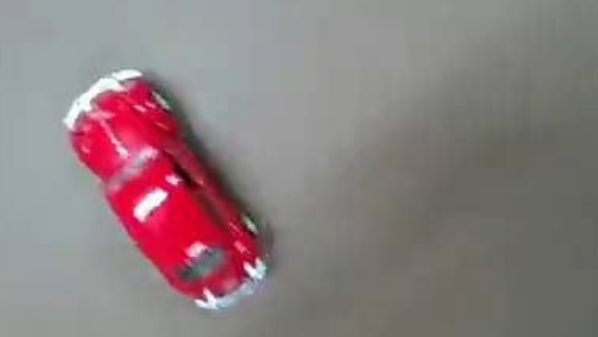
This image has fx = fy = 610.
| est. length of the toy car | 11 cm |
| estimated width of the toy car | 4 cm |
